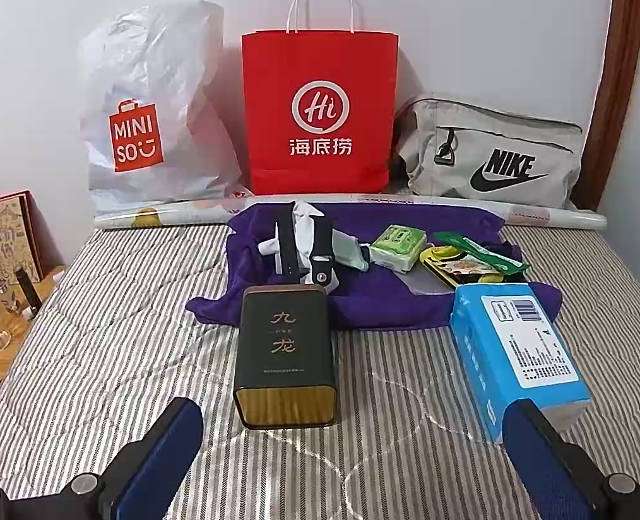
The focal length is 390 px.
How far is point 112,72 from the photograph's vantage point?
1.512 feet

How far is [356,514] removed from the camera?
24.7 centimetres

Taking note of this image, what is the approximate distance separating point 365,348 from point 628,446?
305 millimetres

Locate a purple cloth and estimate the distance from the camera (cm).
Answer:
(380, 310), 38.9 cm

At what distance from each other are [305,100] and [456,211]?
0.915ft

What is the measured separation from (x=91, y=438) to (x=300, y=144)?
0.491 metres

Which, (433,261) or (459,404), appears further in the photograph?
(433,261)

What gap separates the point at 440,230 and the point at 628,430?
1.216 feet

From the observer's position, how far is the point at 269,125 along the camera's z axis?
57.1 cm

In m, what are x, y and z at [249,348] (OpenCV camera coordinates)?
(-0.058, 0.071, 0.305)

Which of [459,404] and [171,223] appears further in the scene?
[171,223]

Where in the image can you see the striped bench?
(359, 486)

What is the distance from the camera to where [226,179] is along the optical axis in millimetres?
601

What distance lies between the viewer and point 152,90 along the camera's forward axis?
1.561 feet

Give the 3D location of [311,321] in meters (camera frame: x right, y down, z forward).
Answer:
(-0.008, 0.053, 0.330)

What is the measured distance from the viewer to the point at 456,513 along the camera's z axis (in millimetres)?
242

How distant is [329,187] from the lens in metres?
0.632

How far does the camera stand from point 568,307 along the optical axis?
1.421 ft

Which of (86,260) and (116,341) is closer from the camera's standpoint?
(116,341)
